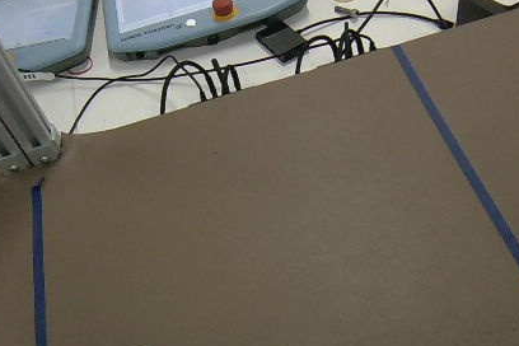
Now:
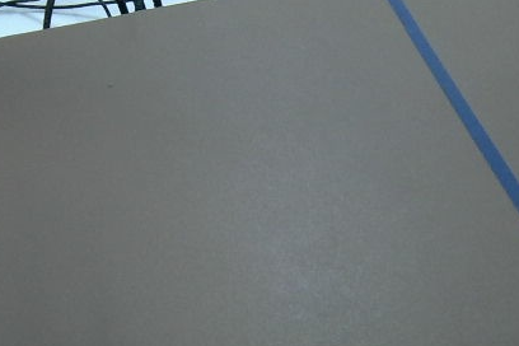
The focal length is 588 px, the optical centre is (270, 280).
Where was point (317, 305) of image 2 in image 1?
[363, 293]
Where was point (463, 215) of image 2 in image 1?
[457, 228]
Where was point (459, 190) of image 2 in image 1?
[455, 211]
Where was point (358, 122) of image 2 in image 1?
[385, 168]
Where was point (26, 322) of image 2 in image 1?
[185, 312]
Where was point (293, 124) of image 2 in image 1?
[341, 172]
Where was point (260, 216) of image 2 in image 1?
[323, 237]
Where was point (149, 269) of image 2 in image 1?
[256, 275]
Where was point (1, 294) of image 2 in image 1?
[168, 296]
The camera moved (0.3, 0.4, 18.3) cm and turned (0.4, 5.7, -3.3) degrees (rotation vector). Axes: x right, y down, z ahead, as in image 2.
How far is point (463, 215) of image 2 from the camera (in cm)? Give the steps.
In image 1: (457, 228)
Lens distortion: small
Corrected for the turn = (457, 228) rotated by (-0.4, -5.7, 3.3) degrees = (397, 242)
Shift in x = 397 - 463 = -66 px
Pixels from centre = 397 - 270 = 127 px
Depth = (focal length × move right - pixels from centre × move ahead) / shift = (588 × 0.3 - 127 × 18.3) / (-66) = (176.4 - 2324.1) / (-66) = -2147.7 / (-66) = 32.5 cm
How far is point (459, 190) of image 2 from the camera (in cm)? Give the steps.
In image 1: (455, 211)
Lens distortion: small
Corrected for the turn = (455, 211) rotated by (-0.4, -5.7, 3.3) degrees = (396, 226)
Shift in x = 396 - 459 = -63 px
Pixels from centre = 396 - 270 = 126 px
Depth = (focal length × move right - pixels from centre × move ahead) / shift = (588 × 0.3 - 126 × 18.3) / (-63) = (176.4 - 2305.8) / (-63) = -2129.4 / (-63) = 33.8 cm
